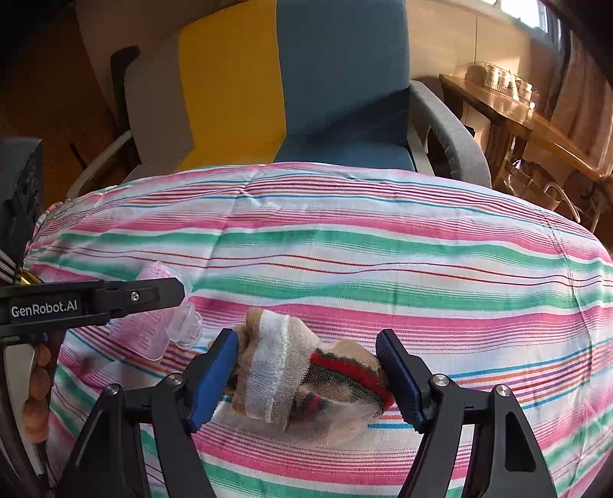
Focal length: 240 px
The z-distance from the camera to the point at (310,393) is 8.9 centimetres.
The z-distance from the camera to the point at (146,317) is 12.4 centimetres.
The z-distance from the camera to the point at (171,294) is 12.9 centimetres.
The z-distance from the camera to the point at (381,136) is 60.4 centimetres.
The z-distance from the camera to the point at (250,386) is 10.0 centimetres.
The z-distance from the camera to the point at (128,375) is 12.8 centimetres.
